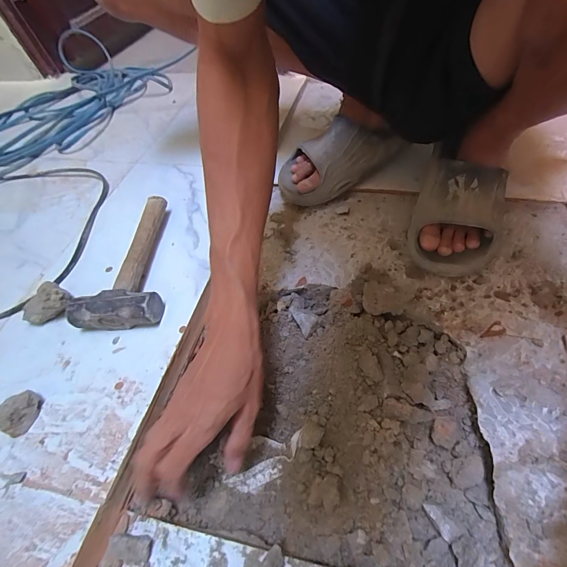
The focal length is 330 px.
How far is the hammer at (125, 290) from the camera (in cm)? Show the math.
Edges: (166, 200), (71, 325)
Real span across the view ≈ 21.9 cm
Apparent span = √((166 − 71)² + (325 − 200)²) = 157 px
Distance from the camera = focal length × real span ÷ apparent span = 330 × 21.9 ÷ 157 = 46.0 cm
